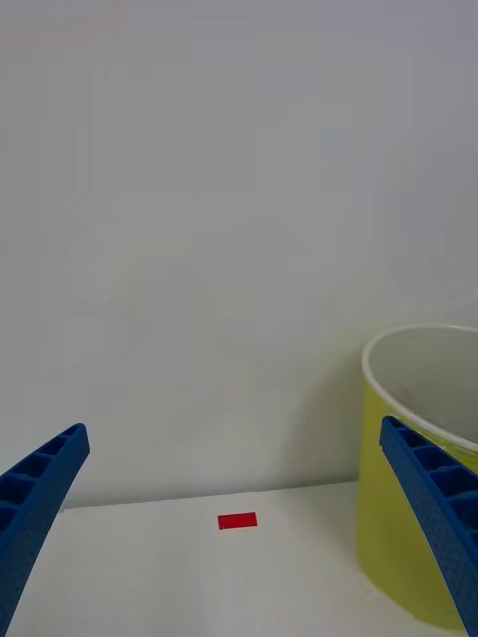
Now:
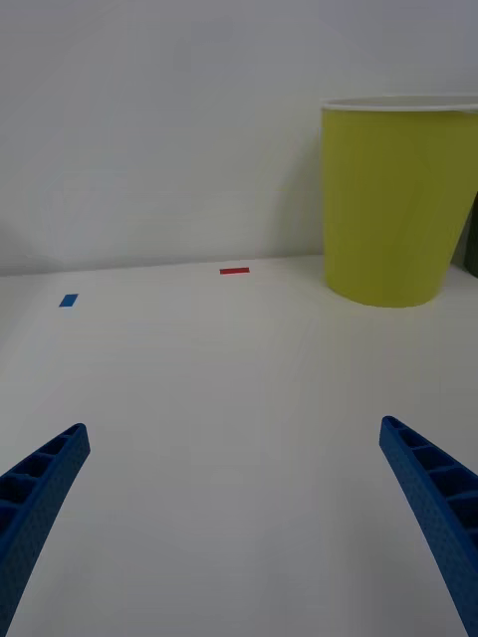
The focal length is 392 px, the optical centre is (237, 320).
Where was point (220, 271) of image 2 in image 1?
[219, 519]
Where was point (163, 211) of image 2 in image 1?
[144, 444]
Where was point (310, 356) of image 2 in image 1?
out of view
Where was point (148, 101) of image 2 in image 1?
[131, 329]
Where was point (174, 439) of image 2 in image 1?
out of view
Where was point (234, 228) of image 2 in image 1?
[234, 459]
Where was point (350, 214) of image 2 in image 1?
[407, 522]
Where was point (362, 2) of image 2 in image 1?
[408, 232]
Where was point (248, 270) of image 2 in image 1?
[254, 519]
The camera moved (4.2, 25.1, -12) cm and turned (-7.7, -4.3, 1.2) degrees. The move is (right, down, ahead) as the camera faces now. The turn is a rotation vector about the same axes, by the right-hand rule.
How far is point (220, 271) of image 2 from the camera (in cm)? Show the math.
Match in image 1: (219, 519)
Lens distortion: small
Without the rotation = (219, 519) rotated by (7.7, 4.3, -1.2) degrees = (252, 457)
Disparity in y = 457 − 271 = 186 px
Pixels from centre = 457 − 320 = 137 px
Depth = (focal length × move down − pixels from centre × move ahead) ÷ disparity = (392 × 25.1 − 137 × (-12)) ÷ 186 = (9839.2 − (-1644)) ÷ 186 = 11483.2 ÷ 186 = 61.7 cm
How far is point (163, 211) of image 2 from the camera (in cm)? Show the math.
Match in image 1: (144, 444)
Lens distortion: small
Without the rotation = (144, 444) rotated by (7.7, 4.3, -1.2) degrees = (179, 388)
Disparity in y = 388 − 211 = 177 px
Pixels from centre = 388 − 320 = 68 px
Depth = (focal length × move down − pixels from centre × move ahead) ÷ disparity = (392 × 25.1 − 68 × (-12)) ÷ 177 = (9839.2 − (-816)) ÷ 177 = 10655.2 ÷ 177 = 60.2 cm
